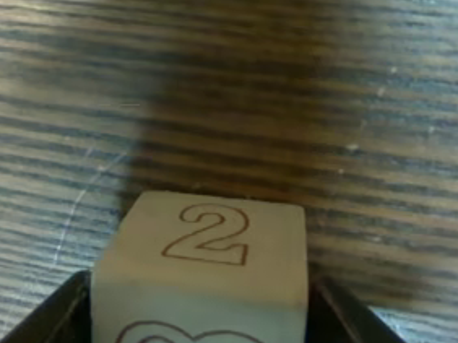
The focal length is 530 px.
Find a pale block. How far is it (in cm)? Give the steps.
Pixel: (198, 273)
Edge pixels: (91, 297), (306, 297)
Size in pixels = 306 - 91 = 215 px
Physical size ≈ 3.0 cm
Distance = focal length × physical size / size in pixels = 530 × 3.0 / 215 = 7.4 cm
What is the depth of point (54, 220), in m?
0.107
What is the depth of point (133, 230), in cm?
8.3
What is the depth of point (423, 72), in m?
0.089
